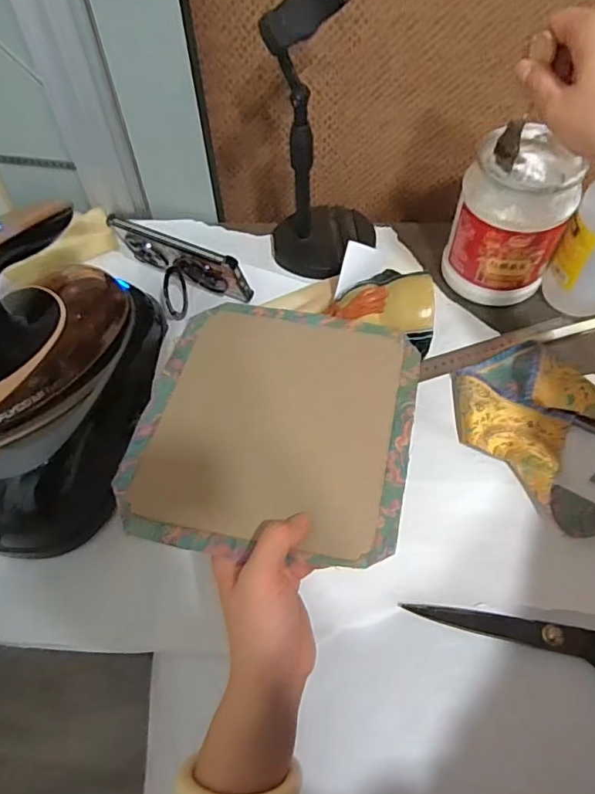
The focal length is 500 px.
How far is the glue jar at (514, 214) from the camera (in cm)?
52.0
